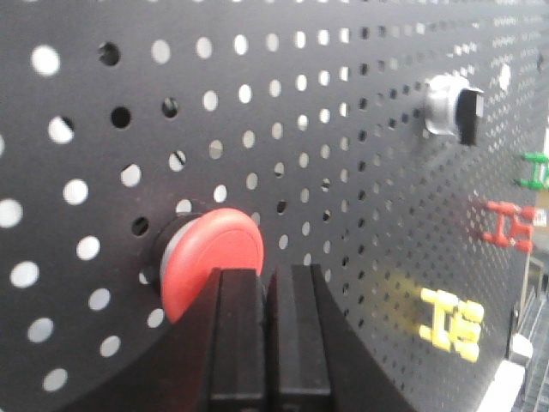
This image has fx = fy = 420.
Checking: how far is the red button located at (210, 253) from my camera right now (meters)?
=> It's about 0.121 meters away.
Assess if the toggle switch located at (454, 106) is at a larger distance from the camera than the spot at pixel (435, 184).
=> No.
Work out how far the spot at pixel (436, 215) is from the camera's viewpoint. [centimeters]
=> Estimated at 30.6 centimeters.
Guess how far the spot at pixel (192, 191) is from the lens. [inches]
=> It's about 5.6 inches away.
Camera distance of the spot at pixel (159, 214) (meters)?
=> Looks like 0.136 meters.
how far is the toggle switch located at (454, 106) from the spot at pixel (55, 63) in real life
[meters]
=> Straight line: 0.223 meters.
